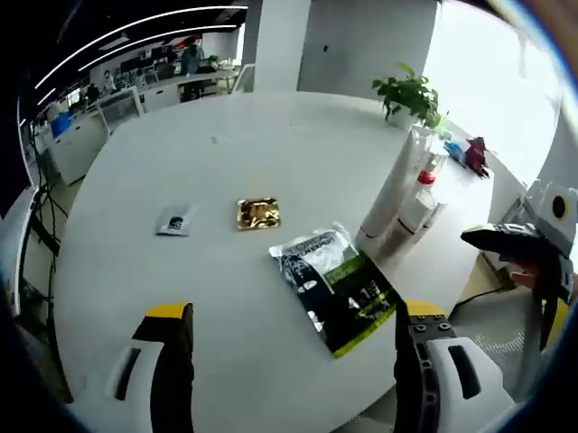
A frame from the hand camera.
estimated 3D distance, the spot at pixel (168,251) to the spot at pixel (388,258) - 0.301 m.
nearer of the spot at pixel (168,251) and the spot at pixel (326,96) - The spot at pixel (168,251).
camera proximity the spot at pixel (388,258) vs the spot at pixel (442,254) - The spot at pixel (388,258).
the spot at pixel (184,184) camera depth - 0.314 m.
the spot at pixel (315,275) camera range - 0.226 m.
